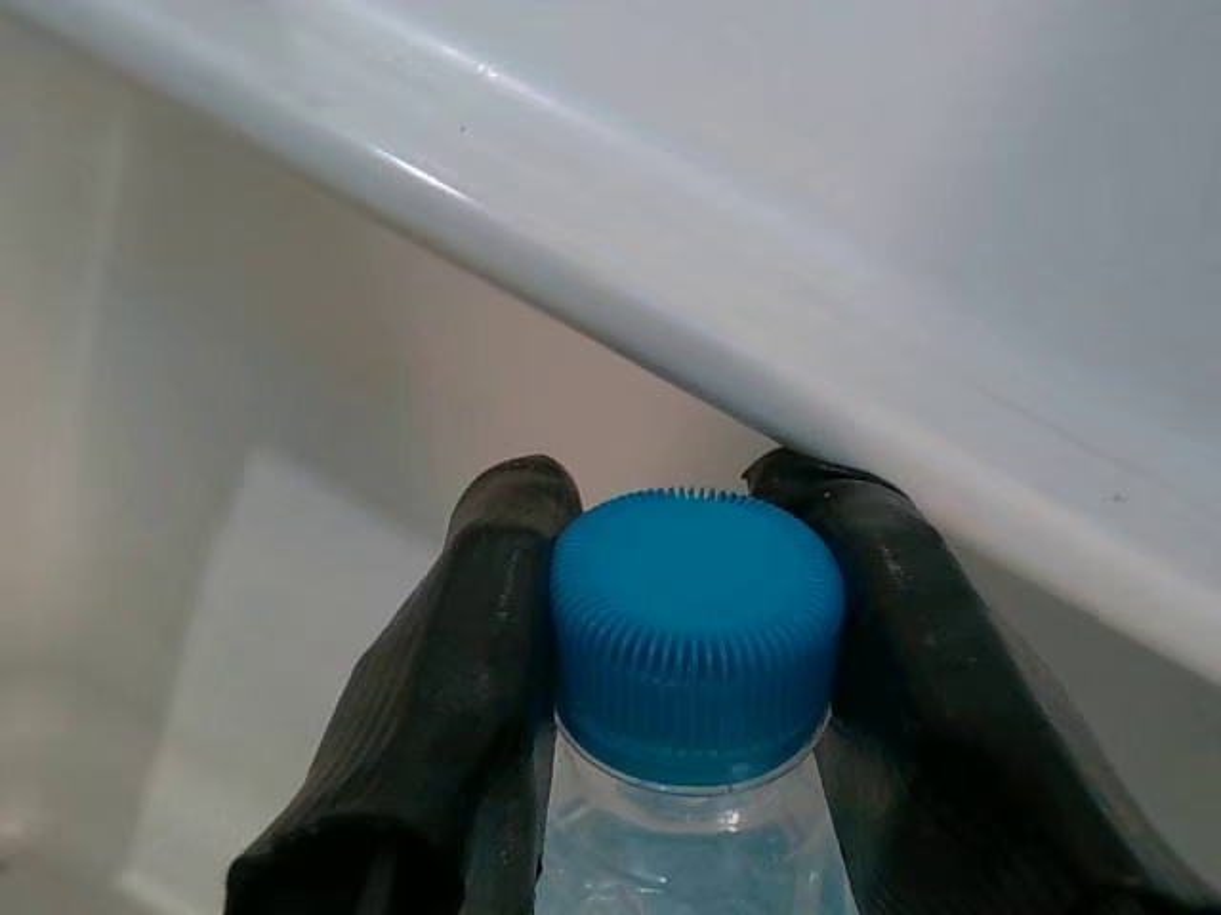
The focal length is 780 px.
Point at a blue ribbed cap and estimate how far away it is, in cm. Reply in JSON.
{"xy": [697, 601], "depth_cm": 7.1}
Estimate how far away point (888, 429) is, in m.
0.08
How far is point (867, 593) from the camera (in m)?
0.07
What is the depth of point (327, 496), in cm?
17.9
